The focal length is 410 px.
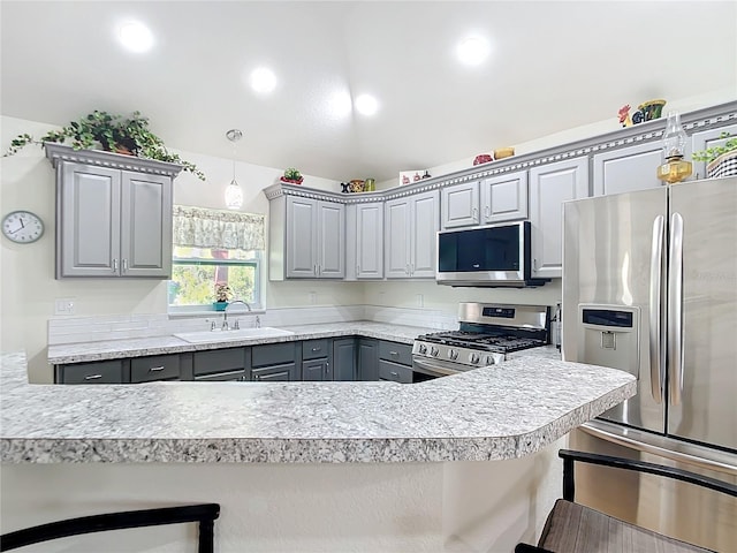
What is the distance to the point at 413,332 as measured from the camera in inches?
154

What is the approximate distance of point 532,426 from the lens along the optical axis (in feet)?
2.51

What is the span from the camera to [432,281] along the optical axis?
410 centimetres

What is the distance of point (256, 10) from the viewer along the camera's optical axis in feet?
9.32

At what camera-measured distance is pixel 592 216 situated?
215cm

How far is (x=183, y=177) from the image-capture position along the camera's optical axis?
368 centimetres

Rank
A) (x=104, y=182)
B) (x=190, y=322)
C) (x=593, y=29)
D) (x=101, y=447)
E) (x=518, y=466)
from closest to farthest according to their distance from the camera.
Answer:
1. (x=101, y=447)
2. (x=518, y=466)
3. (x=593, y=29)
4. (x=104, y=182)
5. (x=190, y=322)

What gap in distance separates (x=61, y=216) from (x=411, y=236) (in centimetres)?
280

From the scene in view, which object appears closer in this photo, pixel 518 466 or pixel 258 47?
pixel 518 466

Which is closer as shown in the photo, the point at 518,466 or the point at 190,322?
the point at 518,466

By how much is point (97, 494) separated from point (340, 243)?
143 inches

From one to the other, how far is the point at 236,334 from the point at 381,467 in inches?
116

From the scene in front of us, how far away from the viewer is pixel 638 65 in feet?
8.46

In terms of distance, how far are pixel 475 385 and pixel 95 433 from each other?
2.78 ft

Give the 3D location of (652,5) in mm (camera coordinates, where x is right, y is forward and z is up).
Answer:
(1614, 2303, 1542)

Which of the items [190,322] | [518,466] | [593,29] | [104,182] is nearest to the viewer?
[518,466]

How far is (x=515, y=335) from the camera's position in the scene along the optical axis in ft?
11.0

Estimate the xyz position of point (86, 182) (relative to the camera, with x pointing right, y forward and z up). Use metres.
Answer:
(-2.05, 2.95, 0.68)

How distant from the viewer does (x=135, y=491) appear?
2.83 feet

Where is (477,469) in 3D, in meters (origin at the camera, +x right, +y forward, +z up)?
(0.26, 0.98, -0.47)

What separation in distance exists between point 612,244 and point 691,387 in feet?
2.41

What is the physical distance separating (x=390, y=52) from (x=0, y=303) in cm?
342

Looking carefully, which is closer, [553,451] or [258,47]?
[553,451]
